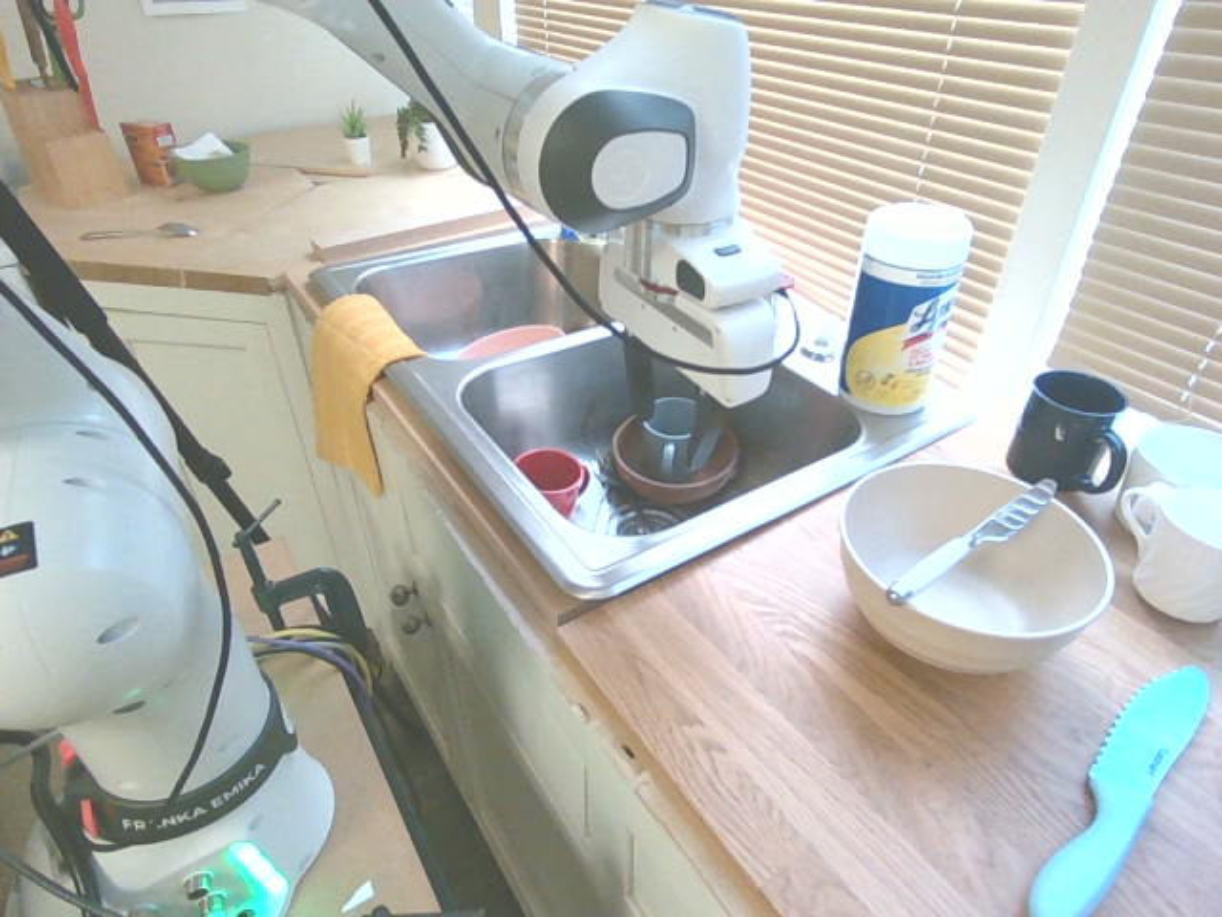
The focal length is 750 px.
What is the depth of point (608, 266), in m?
0.653
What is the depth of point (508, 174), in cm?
48.3
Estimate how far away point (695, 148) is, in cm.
47.0
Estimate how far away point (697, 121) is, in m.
0.464
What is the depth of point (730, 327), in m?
0.522
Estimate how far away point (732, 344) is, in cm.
52.6
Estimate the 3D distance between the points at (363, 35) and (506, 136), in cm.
9.7
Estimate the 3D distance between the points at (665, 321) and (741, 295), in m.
0.097
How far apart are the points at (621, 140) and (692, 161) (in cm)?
5.8
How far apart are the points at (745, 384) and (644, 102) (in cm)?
20.5
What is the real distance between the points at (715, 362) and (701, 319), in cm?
3.3
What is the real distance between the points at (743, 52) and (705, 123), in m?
0.048
